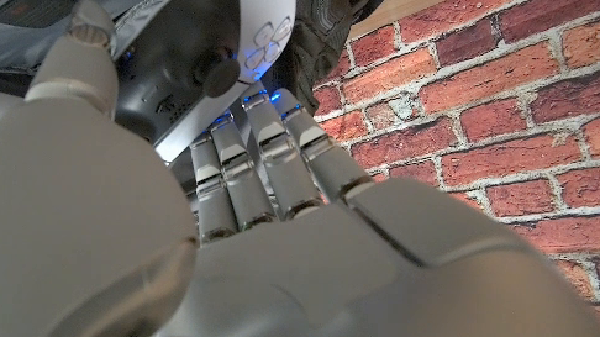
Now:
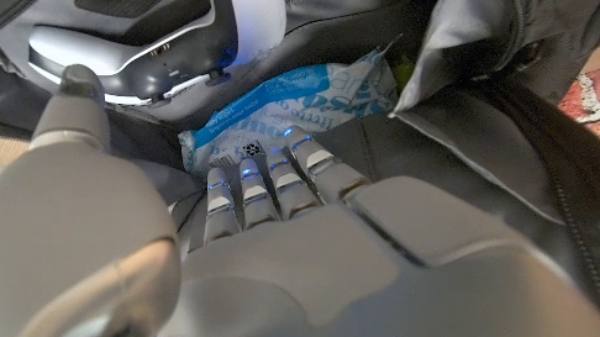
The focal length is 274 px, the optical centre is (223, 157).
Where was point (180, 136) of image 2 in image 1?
hidden
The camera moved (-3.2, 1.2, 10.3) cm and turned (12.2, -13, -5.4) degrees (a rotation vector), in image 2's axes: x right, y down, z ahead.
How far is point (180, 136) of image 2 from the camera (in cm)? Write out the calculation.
Match in image 1: hidden, so can't triangulate
Depth: about 31.8 cm
